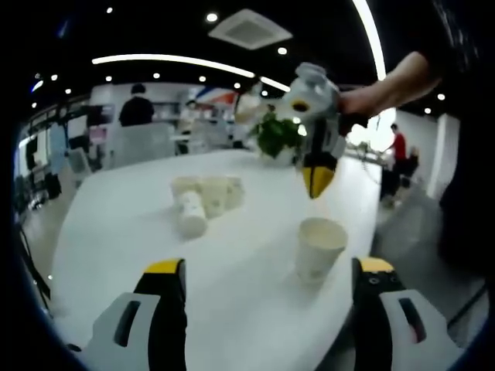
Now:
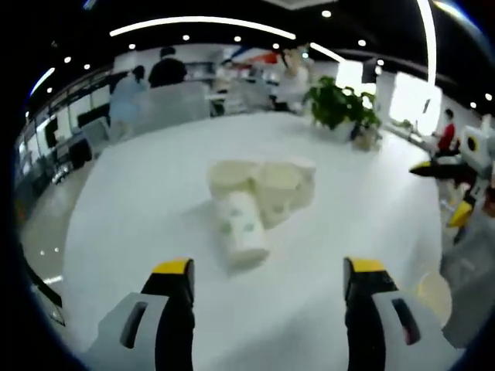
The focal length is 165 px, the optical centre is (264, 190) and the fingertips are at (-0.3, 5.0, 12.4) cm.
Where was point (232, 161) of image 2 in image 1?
[187, 176]
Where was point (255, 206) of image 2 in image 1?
[200, 201]
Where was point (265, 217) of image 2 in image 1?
[207, 209]
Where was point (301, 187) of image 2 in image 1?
[232, 191]
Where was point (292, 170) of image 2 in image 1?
[225, 179]
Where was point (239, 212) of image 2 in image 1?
[189, 200]
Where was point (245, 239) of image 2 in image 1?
[191, 212]
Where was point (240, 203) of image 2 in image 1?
[190, 196]
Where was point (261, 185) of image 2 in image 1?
[203, 185]
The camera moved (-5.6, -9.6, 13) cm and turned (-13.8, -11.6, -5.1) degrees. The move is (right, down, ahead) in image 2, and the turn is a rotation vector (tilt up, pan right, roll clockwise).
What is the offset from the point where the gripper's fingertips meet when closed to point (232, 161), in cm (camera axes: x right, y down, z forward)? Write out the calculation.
In image 1: (187, 176)
Lens distortion: small
Corrected for the turn = (187, 176) rotated by (13.8, 11.6, 5.1) degrees = (225, 131)
Shift in y = 131 - 161 = -30 px
Pixels from centre = 131 - 190 = -59 px
Depth = (focal length * move down - pixels from centre * move ahead) / shift = (165 * (-9.6) - (-59) * 13) / (-30) = (-1584 - (-767)) / (-30) = -817 / (-30) = 27.2 cm
Right of the camera: about -5.5 cm
Down from the camera: about -4.8 cm
Offset = (right, down, depth) - fingertips = (-5.5, -4.8, 27.2) - (-0.3, 5.0, 12.4) = (-5.2, -9.8, 14.8) cm
Would closing now pinch that exact spot? no
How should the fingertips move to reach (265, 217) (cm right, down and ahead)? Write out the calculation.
In image 1: (207, 209)
Lens distortion: small
Corrected for the turn = (207, 209) rotated by (13.8, 11.6, 5.1) degrees = (243, 166)
Shift in y = 166 - 217 = -51 px
Pixels from centre = 166 - 190 = -24 px
Depth = (focal length * move down - pixels from centre * move ahead) / shift = (165 * (-9.6) - (-24) * 13) / (-51) = (-1584 - (-312)) / (-51) = -1272 / (-51) = 24.9 cm
Right of the camera = (x - centre x) * depth / focal length = (265 - 264) * 24.9 / 165 = 0.2 cm
Down from the camera = (y - centre y) * depth / focal length = (217 - 190) * 24.9 / 165 = 4.1 cm
Offset = (right, down, depth) - fingertips = (0.2, 4.1, 24.9) - (-0.3, 5.0, 12.4) = (0.5, -0.9, 12.5) cm
Would closing now pinch that exact spot? no
